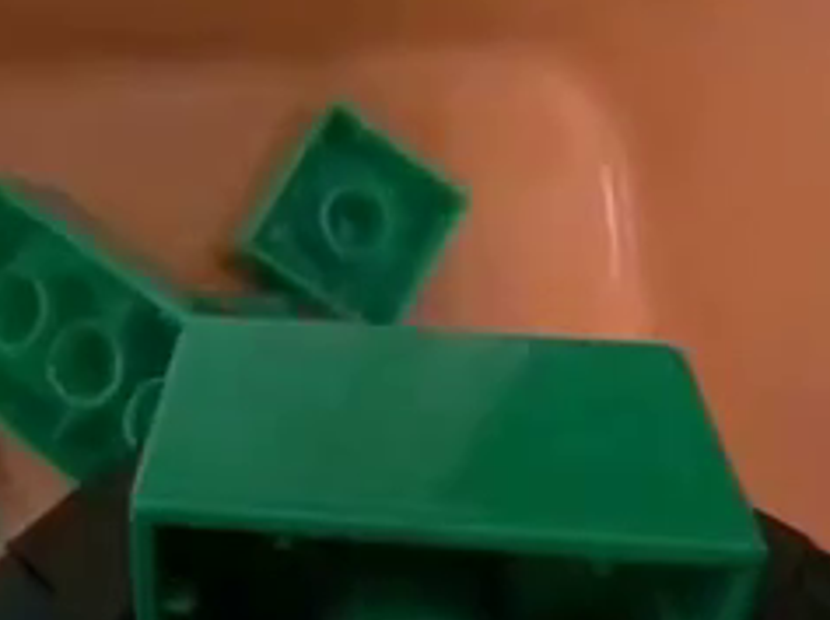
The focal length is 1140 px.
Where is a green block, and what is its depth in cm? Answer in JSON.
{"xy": [407, 502], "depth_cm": 6.4}
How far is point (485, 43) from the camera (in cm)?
22.2
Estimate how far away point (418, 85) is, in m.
0.224
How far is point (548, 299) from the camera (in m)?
0.235
